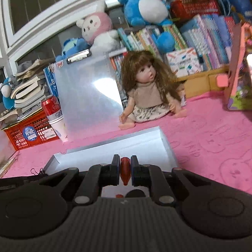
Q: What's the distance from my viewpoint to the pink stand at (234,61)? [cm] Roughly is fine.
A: ~29cm
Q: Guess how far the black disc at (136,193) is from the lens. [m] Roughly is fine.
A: ~0.21m
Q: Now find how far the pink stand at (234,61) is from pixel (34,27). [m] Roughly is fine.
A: ~0.93m
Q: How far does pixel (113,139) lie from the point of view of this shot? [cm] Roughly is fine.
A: ~34cm
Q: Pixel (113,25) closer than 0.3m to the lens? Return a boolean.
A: False
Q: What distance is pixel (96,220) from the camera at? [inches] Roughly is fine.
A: ~2in
